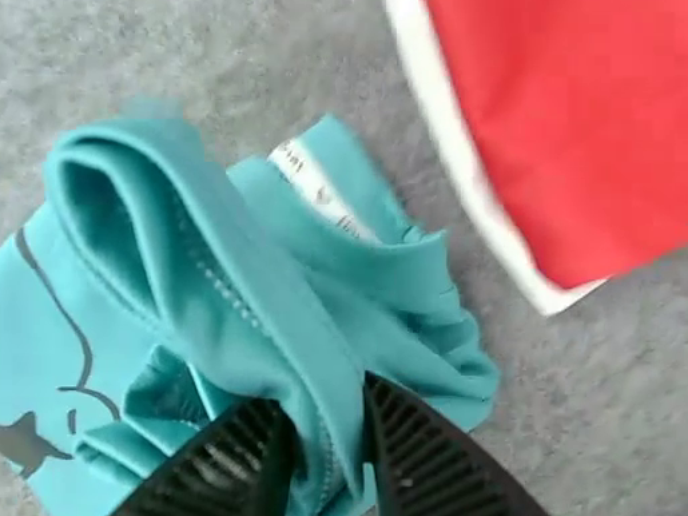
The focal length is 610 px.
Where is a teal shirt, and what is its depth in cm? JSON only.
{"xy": [203, 278], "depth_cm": 11.8}
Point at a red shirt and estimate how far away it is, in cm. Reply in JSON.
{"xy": [603, 102], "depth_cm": 20.3}
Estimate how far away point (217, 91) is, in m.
0.218
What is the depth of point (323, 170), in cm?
21.1
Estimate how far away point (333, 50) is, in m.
0.224
